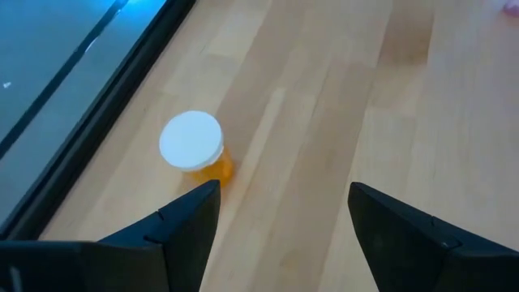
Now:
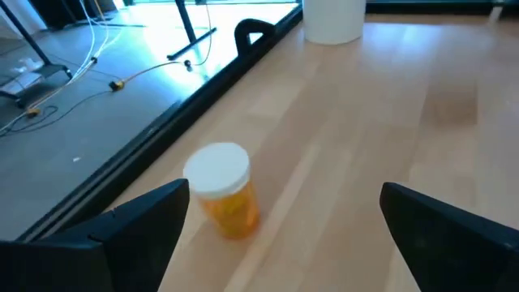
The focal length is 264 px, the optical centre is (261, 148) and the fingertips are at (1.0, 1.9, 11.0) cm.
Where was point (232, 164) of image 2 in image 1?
[205, 136]
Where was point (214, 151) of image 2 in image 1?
[184, 120]
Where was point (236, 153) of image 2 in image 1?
[207, 123]
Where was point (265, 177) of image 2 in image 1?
[234, 126]
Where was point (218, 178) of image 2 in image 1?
[195, 153]
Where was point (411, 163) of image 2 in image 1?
[366, 105]
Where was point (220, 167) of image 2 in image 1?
[194, 140]
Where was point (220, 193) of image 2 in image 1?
[200, 166]
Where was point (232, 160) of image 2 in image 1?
[204, 131]
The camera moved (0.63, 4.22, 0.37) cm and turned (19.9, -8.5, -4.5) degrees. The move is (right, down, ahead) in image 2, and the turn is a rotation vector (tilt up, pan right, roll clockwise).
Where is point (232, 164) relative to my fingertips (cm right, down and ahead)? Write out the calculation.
Same point in image 1: (205, 136)
Lens distortion: small
Corrected for the turn = (205, 136) rotated by (-19.9, 8.5, 4.5) degrees = (241, 227)
Parallax in y = 227 - 164 = 63 px
Pixels from centre = 227 - 148 = 79 px
Depth = (focal length · move down - pixels from centre · move ahead) / parallax = (264 · 4.22 - 79 · 0.37) / 63 = (1114.08 - 29.23) / 63 = 1084.85 / 63 = 17.2 cm
Right of the camera = (x - centre x) · depth / focal length = (232 - 261) · 17.2 / 264 = -1.9 cm
Down from the camera = (y - centre y) · depth / focal length = (164 - 148) · 17.2 / 264 = 1.0 cm
Offset = (right, down, depth) - fingertips = (-1.9, 1.0, 17.2) - (1.0, 1.9, 11.0) = (-2.9, -0.9, 6.2) cm
Would closing now pinch that exact spot? no
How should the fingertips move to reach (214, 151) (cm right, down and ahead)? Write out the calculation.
Same point in image 1: (184, 120)
Lens distortion: small
Corrected for the turn = (184, 120) rotated by (-19.9, 8.5, 4.5) degrees = (223, 208)
Parallax in y = 208 - 151 = 57 px
Pixels from centre = 208 - 148 = 60 px
Depth = (focal length · move down - pixels from centre · move ahead) / parallax = (264 · 4.22 - 60 · 0.37) / 57 = (1114.08 - 22.2) / 57 = 1091.88 / 57 = 19.2 cm
Right of the camera = (x - centre x) · depth / focal length = (214 - 261) · 19.2 / 264 = -3.4 cm
Down from the camera = (y - centre y) · depth / focal length = (151 - 148) · 19.2 / 264 = 0.2 cm
Offset = (right, down, depth) - fingertips = (-3.4, 0.2, 19.2) - (1.0, 1.9, 11.0) = (-4.4, -1.7, 8.2) cm
Would closing now pinch that exact spot? no
